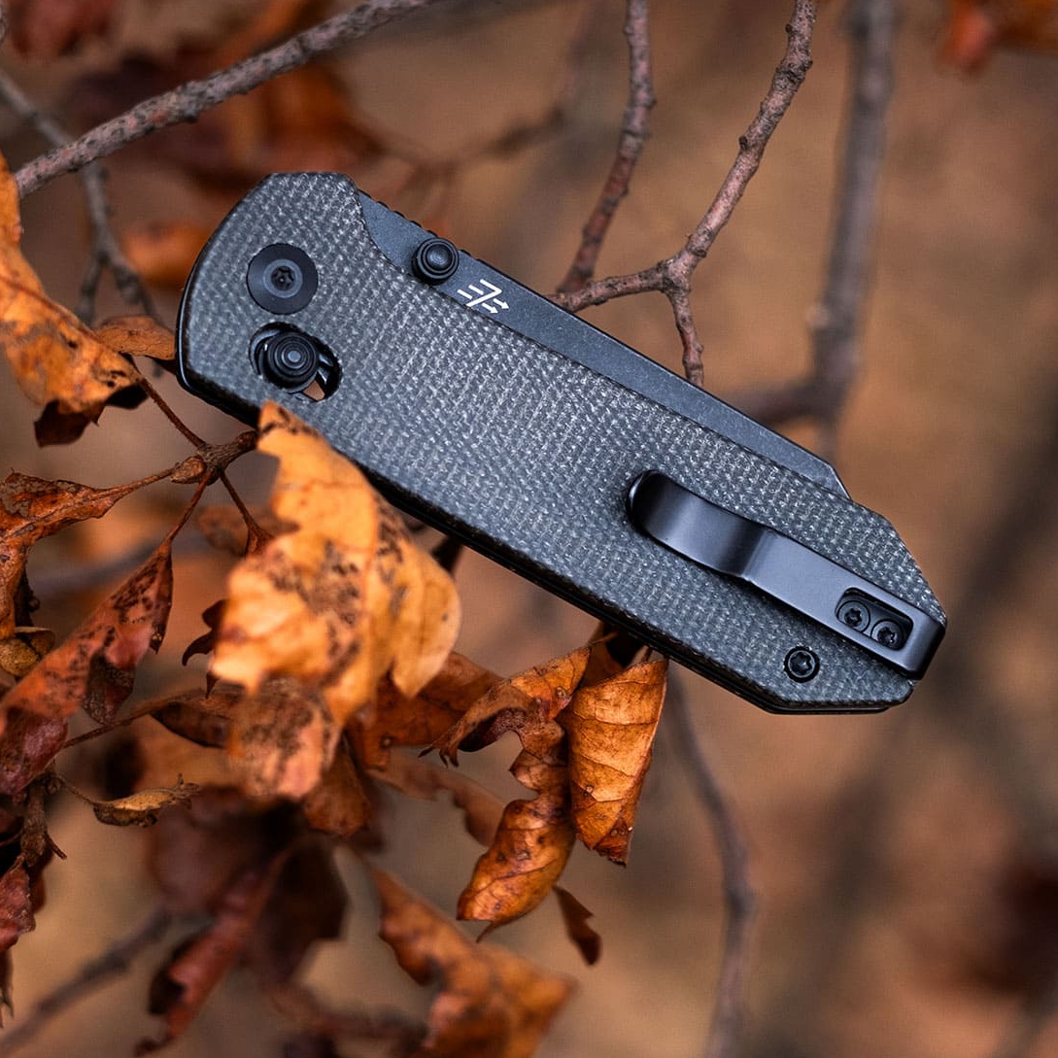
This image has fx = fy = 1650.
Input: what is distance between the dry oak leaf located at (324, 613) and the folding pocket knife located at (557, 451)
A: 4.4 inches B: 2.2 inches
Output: B
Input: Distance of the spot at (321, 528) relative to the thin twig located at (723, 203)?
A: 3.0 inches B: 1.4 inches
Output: A
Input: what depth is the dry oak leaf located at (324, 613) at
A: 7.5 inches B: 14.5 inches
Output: A
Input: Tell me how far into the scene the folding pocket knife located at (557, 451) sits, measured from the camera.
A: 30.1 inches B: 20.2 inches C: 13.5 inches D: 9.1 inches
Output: D
